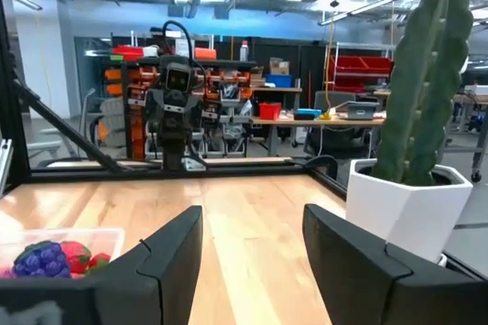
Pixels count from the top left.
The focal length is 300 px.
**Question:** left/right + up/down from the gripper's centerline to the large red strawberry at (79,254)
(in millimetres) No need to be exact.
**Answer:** left by 178, down by 160

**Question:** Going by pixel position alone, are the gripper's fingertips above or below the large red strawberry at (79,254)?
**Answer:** above

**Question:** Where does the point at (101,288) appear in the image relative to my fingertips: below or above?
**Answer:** below

